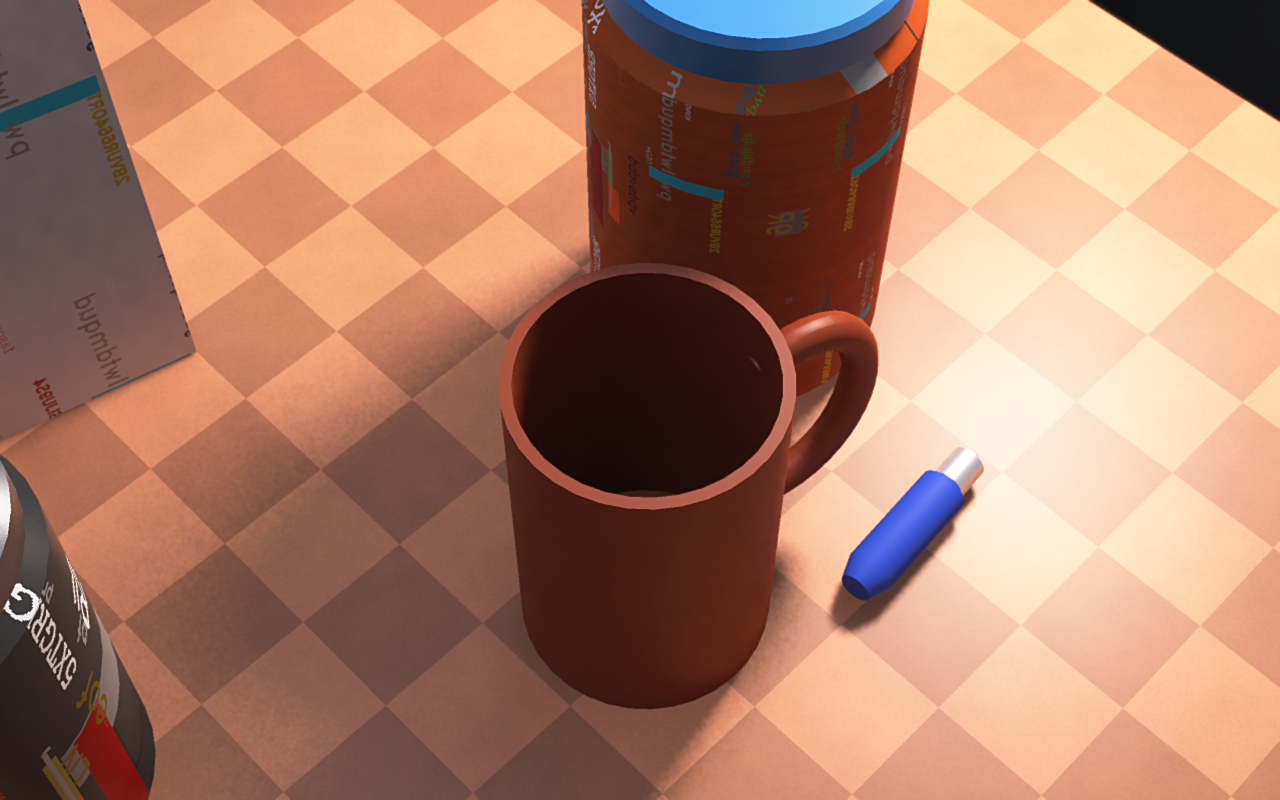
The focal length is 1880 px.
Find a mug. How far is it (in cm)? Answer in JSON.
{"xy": [654, 426], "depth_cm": 50.5}
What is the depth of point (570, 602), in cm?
46.1
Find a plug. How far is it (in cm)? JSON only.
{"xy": [911, 525], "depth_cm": 51.5}
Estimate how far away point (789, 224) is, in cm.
47.9
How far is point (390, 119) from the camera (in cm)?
61.7
